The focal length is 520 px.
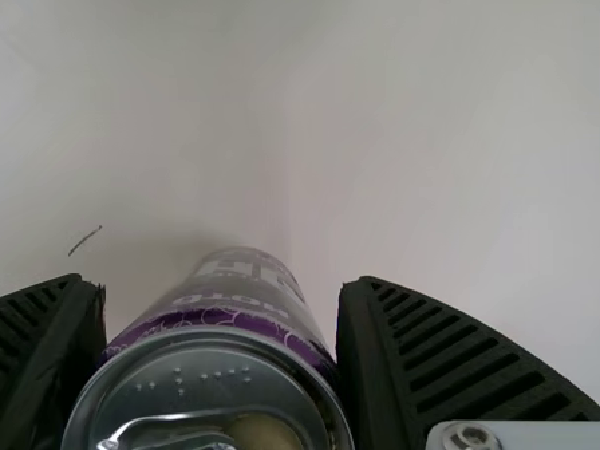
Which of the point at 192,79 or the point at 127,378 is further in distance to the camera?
the point at 192,79

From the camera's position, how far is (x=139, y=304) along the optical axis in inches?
10.20

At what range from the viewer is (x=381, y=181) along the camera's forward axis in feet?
0.90

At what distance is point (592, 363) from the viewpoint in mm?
284

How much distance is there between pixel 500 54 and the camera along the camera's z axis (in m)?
0.28

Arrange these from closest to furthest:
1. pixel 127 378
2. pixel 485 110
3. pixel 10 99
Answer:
pixel 127 378 → pixel 10 99 → pixel 485 110

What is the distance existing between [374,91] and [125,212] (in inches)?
5.56

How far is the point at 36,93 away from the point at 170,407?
0.22 m

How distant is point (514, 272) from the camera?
28.1 centimetres

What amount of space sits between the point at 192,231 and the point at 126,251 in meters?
0.04

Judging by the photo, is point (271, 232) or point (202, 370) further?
point (271, 232)

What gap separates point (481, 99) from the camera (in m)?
0.28

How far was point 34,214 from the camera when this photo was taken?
254 millimetres

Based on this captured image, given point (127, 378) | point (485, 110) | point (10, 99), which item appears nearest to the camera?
point (127, 378)

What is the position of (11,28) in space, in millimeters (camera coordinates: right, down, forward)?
(-145, -99, 254)

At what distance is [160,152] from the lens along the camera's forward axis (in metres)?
0.26

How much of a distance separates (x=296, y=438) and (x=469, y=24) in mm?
249

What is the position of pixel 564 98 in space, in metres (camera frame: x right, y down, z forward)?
(0.137, -0.066, 0.285)

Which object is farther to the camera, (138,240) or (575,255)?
(575,255)

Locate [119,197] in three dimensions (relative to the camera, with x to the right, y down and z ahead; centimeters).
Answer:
(-9.1, -1.4, 25.9)

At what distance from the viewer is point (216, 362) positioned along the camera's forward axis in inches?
3.79

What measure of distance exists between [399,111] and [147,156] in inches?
5.15

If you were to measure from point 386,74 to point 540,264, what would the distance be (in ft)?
0.42
